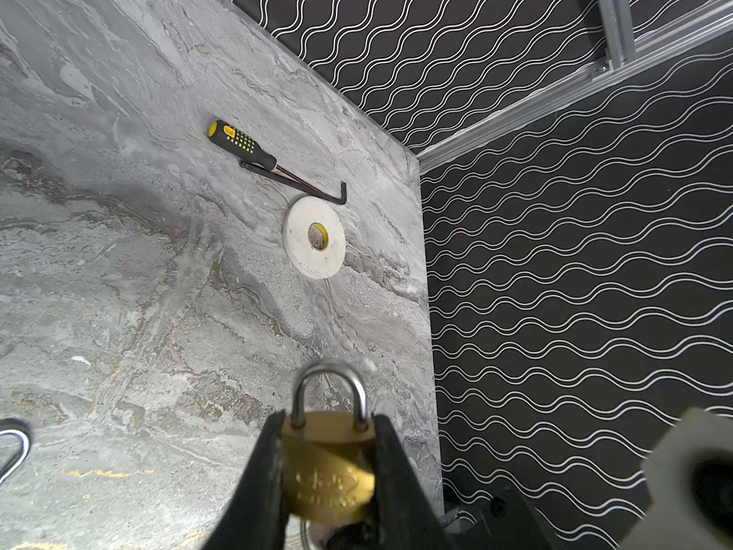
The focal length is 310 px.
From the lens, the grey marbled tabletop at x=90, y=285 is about 25 centimeters away.
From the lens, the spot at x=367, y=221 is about 58 centimeters away.
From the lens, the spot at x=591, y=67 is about 60 centimeters away.
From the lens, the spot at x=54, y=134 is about 24 centimeters away.
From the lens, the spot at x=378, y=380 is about 53 centimeters away.
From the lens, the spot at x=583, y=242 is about 58 centimeters away.
